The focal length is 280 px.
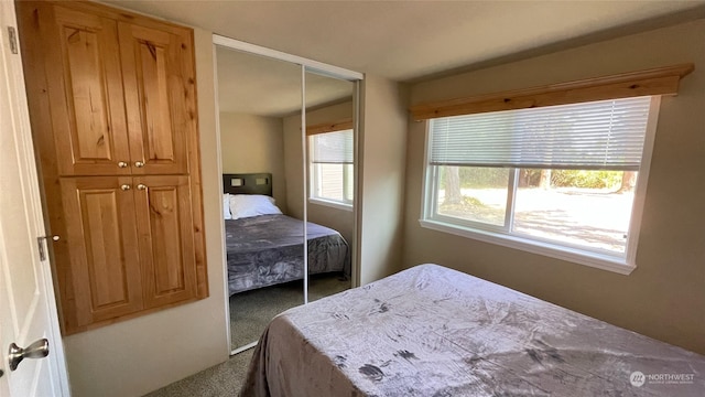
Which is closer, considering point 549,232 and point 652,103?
point 652,103

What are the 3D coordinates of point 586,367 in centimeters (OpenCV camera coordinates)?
(98, 71, 119)

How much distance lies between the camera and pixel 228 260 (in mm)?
2264

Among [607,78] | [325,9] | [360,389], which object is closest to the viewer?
[360,389]

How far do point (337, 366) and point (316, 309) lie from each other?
1.47ft

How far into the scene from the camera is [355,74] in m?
2.53

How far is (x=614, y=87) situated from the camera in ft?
5.65

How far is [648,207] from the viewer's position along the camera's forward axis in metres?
1.70

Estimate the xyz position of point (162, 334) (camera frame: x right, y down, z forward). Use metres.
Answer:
(-1.18, 0.85, 1.76)

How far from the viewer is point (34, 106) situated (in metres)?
1.29

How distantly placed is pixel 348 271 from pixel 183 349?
1.56 metres

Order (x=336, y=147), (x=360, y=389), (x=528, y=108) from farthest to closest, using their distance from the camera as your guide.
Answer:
(x=336, y=147) → (x=528, y=108) → (x=360, y=389)

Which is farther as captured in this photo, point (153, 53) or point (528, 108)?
point (528, 108)

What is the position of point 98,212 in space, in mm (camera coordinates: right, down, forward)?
(-1335, 72, 1483)

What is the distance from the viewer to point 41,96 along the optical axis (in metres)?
1.30

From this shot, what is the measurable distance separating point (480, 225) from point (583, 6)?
1647 mm

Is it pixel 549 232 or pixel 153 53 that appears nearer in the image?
pixel 153 53

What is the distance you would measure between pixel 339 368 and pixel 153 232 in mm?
1323

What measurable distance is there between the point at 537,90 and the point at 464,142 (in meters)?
0.67

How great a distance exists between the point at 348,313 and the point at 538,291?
5.14 ft

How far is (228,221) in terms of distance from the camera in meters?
2.17

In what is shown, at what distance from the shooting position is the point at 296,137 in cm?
241

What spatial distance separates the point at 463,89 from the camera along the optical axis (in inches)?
98.3
